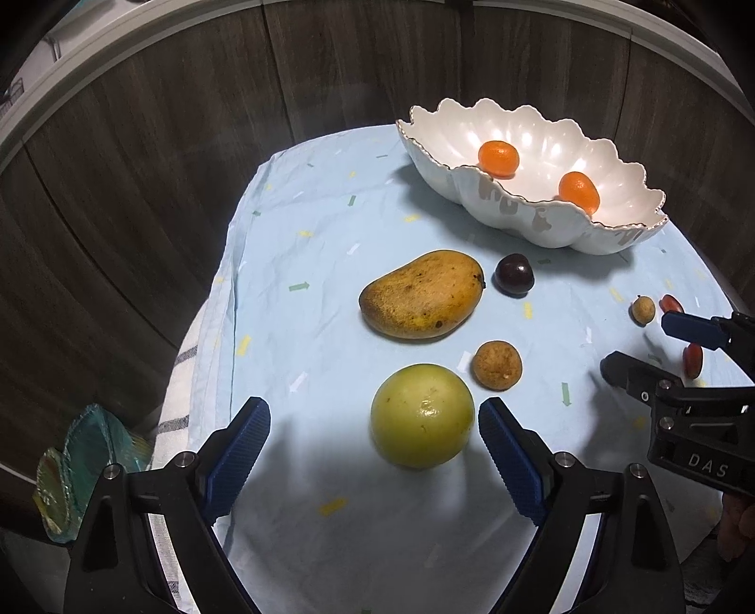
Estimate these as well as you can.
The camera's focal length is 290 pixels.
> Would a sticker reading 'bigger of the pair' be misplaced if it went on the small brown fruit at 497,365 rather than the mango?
yes
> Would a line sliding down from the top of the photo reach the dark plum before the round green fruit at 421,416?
yes
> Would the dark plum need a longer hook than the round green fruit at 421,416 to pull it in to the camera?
yes
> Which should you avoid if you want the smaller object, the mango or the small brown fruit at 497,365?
the mango
